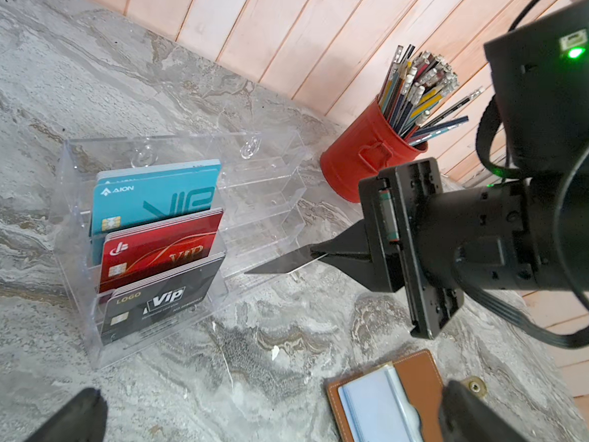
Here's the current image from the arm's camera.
i need to know: does the red card at (162, 247) go farther from the camera or closer to the camera when it's moved to the red cup at (367, 158)?
1: farther 2: closer
Answer: 1
Is the teal card at (156, 195) farther than 0.099 meters from the gripper's fingertips by straight-line distance?
1: No 2: Yes
Answer: 2
Horizontally in the photo, is the path from the red card at (162, 247) to the red cup at (367, 158) to the right or to the left?
1: right 2: left
Answer: 1
